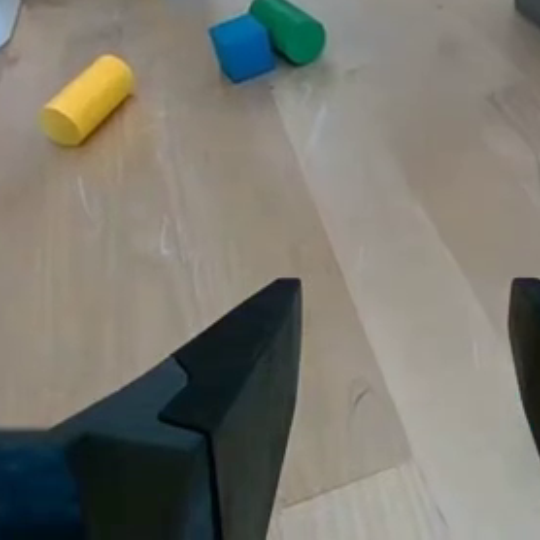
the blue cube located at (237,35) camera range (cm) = 39.7
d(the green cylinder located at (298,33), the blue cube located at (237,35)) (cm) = 3.8
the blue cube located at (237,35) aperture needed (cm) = 3.6
